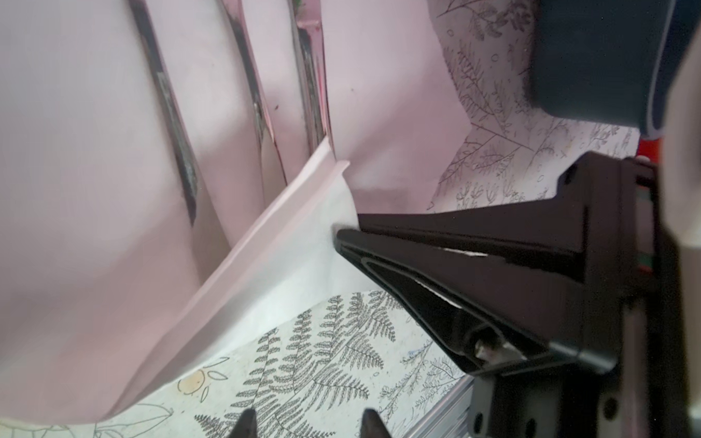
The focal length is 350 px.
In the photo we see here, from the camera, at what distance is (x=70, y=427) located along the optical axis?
0.103 m

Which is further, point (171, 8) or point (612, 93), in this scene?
point (612, 93)

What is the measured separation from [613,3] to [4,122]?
0.264m

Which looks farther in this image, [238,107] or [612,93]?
[612,93]

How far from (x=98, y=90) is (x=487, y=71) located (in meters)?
0.199

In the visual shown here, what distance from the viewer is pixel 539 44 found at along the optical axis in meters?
0.237

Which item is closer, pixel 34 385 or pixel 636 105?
pixel 34 385

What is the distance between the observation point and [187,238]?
4.53 inches

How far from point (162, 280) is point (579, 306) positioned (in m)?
0.129

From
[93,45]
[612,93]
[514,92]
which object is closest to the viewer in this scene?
[93,45]

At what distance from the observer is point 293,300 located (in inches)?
5.86

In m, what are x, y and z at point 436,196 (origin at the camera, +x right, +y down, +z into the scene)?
(0.049, -0.012, 0.213)

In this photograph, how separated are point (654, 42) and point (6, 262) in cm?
27.6

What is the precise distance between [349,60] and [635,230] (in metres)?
0.112

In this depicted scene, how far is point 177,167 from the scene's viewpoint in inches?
4.24

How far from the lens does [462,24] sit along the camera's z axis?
0.189m

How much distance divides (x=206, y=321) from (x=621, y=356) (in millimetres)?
128

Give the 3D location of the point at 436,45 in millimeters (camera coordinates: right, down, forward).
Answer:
(41, -79, 180)

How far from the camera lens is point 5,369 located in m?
0.087

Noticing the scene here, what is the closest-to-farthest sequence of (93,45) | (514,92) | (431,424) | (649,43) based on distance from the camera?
1. (93,45)
2. (649,43)
3. (514,92)
4. (431,424)

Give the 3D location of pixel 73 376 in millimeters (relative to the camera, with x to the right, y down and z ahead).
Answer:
(-88, 47, 100)

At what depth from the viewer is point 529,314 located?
106 mm

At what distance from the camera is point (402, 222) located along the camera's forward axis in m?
0.133
